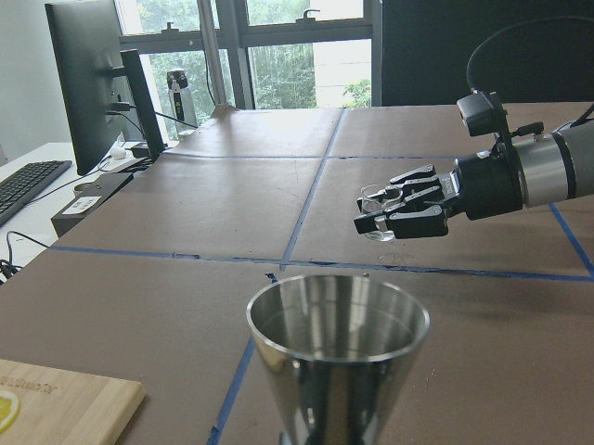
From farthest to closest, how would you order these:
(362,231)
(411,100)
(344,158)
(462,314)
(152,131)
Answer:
1. (411,100)
2. (152,131)
3. (344,158)
4. (362,231)
5. (462,314)

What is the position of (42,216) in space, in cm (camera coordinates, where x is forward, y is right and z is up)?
(103.6, -61.4, 2.0)

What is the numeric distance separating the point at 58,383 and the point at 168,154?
712mm

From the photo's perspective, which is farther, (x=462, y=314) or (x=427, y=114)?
(x=427, y=114)

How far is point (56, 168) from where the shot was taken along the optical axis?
1.28 meters

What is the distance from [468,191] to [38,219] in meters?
0.97

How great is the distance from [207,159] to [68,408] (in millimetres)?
680

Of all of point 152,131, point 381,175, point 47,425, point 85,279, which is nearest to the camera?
point 47,425

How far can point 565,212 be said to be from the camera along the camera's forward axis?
0.67 metres

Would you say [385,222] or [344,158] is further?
[344,158]

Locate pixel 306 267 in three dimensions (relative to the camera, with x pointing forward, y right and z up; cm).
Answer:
(60.2, 1.3, -5.9)

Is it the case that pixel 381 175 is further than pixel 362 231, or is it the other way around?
pixel 381 175

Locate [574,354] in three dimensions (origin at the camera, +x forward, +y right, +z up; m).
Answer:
(0.435, 0.281, -0.132)

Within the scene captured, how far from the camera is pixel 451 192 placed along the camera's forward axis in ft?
1.67

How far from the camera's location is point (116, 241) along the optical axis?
2.321 feet

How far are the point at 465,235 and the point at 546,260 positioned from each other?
110 mm

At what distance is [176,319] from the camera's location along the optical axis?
53.1 centimetres

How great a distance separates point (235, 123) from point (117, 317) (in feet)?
2.66

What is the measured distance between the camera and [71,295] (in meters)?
0.59

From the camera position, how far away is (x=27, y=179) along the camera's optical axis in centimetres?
121.2

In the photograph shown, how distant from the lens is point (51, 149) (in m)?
1.48

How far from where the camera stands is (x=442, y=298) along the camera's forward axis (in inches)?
20.65

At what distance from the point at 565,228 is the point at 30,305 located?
76.1cm
